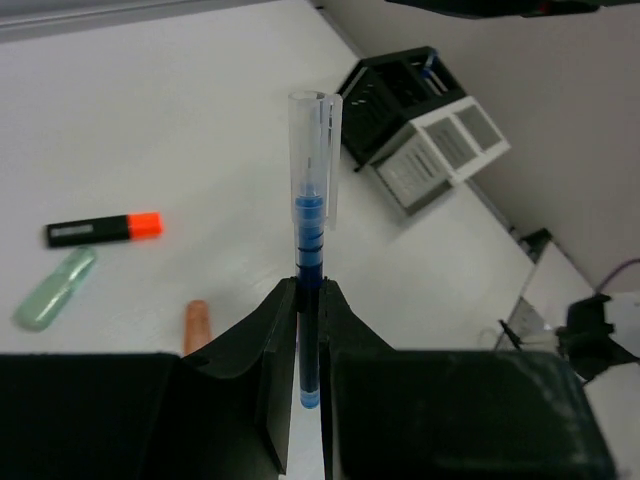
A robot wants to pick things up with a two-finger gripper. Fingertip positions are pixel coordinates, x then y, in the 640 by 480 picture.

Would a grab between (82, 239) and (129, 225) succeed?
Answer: No

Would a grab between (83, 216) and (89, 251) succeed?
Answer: Yes

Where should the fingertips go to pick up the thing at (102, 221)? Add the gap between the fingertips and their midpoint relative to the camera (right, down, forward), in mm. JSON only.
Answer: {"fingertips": [[103, 212], [110, 252]], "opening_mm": 46, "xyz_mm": [-224, -9, 402]}

